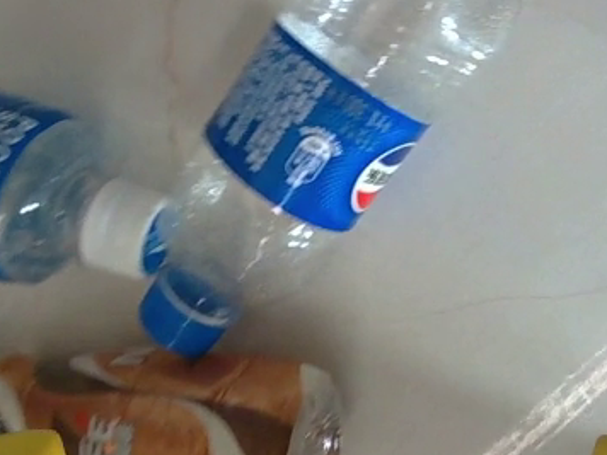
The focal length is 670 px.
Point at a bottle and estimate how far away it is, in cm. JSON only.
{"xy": [393, 16], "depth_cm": 17.5}
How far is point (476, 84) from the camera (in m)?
0.224
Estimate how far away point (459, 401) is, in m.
0.247
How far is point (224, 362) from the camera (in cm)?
23.0
